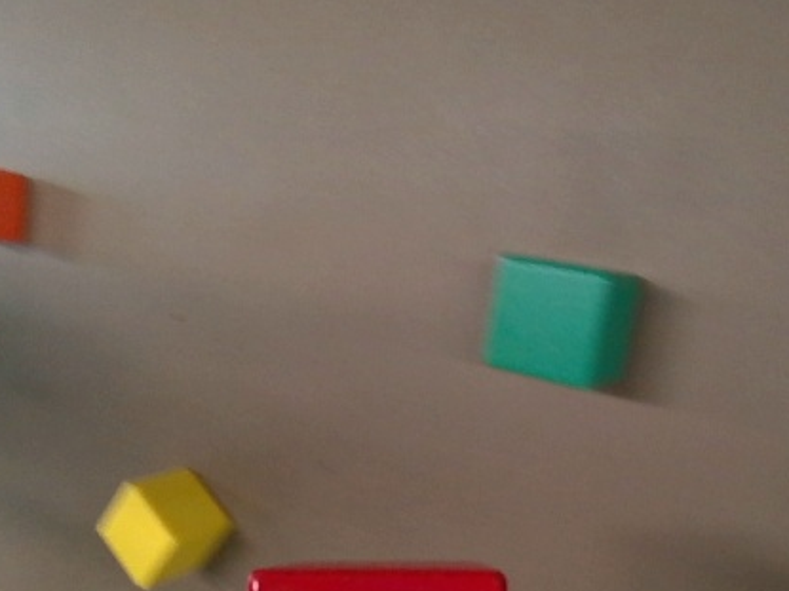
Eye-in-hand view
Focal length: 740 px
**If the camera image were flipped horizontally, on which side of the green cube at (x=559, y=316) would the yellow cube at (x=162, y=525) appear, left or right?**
right

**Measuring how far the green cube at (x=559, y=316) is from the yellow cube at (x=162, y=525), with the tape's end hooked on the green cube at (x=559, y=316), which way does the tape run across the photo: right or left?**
left

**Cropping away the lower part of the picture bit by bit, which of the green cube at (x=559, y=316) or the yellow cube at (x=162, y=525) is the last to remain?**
the green cube

